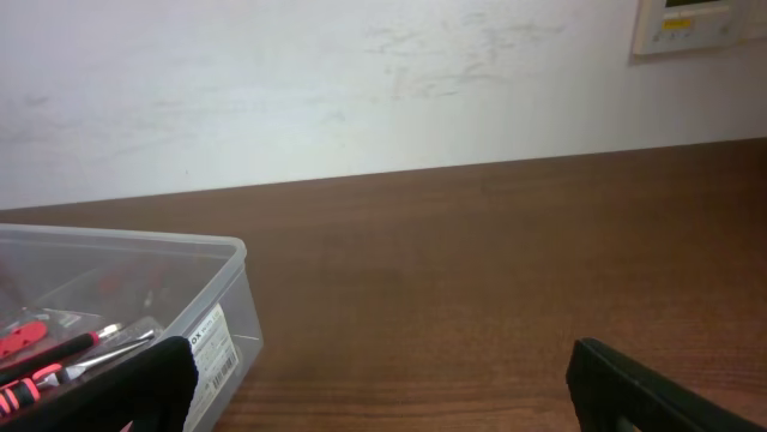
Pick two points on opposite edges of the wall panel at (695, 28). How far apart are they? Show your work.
Actual span ~ 13.3 cm
Opposite edges: (634, 28), (742, 28)
Apparent span = 742 - 634 = 108 px
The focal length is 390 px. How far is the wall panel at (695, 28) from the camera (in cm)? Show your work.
Depth = focal length * actual span / apparent span = 390 * 13.3 / 108 = 48.0 cm
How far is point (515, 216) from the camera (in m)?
0.465
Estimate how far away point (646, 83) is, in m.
0.537
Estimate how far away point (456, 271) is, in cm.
38.7
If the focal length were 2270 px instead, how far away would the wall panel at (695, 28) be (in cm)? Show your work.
Depth = focal length * actual span / apparent span = 2270 * 13.3 / 108 = 279.5 cm
